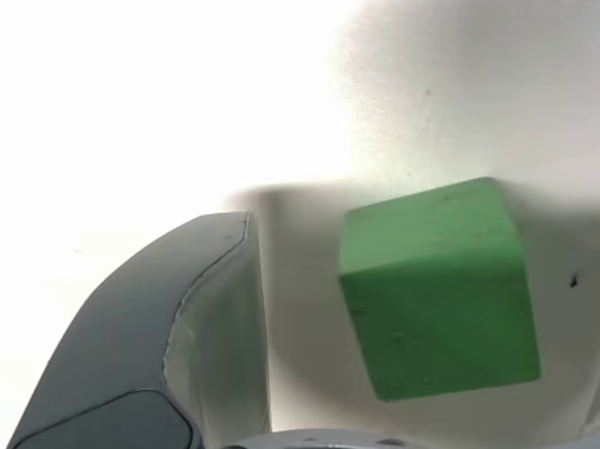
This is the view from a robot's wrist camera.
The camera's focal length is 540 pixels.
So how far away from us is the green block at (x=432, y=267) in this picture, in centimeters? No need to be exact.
12 cm
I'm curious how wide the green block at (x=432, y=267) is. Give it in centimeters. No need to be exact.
4 cm
